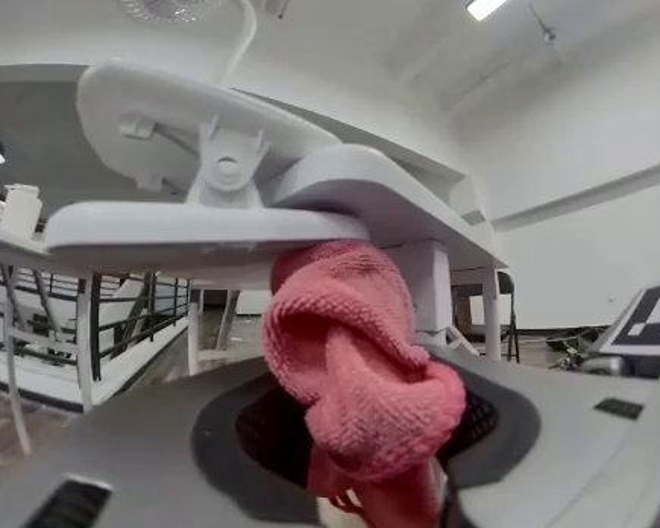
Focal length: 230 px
* **the point at column 170, row 331 range from camera:** 9.8 ft.
* **depth at the point at column 384, row 225:** 0.4 ft.
* **lens-to-point at column 179, row 325 distance:** 11.6 ft.
* **point-to-point distance the point at column 551, row 337–the point at column 179, row 325:** 16.7 ft.
